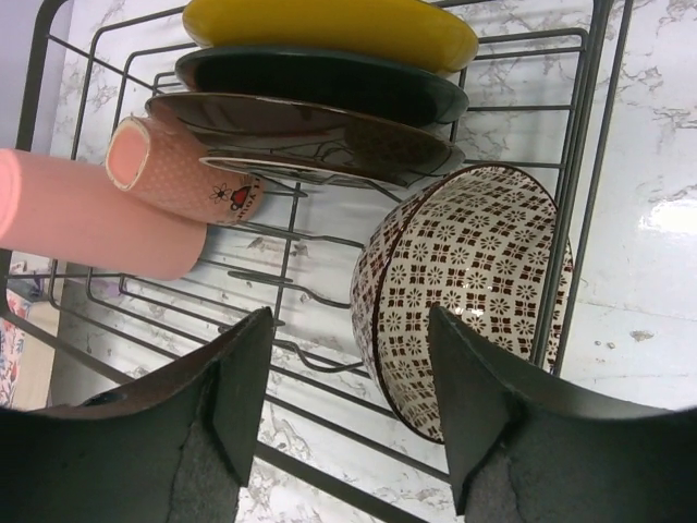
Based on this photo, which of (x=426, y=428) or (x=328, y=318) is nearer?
(x=426, y=428)

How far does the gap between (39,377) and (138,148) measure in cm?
24.3

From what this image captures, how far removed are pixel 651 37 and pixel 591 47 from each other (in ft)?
0.301

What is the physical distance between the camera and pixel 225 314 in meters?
0.360

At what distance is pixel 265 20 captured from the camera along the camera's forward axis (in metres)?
0.169

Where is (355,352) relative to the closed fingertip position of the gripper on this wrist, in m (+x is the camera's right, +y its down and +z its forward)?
(0.002, 0.043, 0.145)

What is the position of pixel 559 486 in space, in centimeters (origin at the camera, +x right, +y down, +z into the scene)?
(2.8, 3.1, 5.9)

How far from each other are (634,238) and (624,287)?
2.6 cm

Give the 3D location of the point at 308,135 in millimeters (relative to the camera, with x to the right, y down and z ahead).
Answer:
(-18, -50, 167)

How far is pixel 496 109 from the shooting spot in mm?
258

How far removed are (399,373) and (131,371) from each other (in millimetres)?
338

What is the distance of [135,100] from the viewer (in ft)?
1.492

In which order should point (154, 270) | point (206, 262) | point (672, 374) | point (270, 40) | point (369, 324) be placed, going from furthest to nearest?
point (206, 262)
point (154, 270)
point (672, 374)
point (270, 40)
point (369, 324)

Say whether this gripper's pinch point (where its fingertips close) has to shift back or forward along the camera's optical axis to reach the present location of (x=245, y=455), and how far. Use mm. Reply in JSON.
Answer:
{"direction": "back", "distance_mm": 39}

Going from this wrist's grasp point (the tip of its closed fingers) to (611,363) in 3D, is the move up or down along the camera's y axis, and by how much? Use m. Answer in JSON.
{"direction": "down", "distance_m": 0.033}

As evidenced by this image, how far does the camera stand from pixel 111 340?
441mm

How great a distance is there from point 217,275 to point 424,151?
24.9cm

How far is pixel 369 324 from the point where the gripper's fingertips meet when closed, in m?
0.007

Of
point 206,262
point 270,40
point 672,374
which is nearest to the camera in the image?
point 270,40

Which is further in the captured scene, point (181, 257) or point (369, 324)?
point (181, 257)

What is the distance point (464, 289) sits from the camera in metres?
0.230

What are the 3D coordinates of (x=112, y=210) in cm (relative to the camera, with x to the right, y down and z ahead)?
(-16.3, -3.5, 28.5)

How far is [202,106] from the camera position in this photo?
16.6cm

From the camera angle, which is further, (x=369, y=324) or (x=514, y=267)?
(x=514, y=267)

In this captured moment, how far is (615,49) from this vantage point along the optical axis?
0.746 ft

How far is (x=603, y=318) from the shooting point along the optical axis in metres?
0.221

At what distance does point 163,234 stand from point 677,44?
335mm
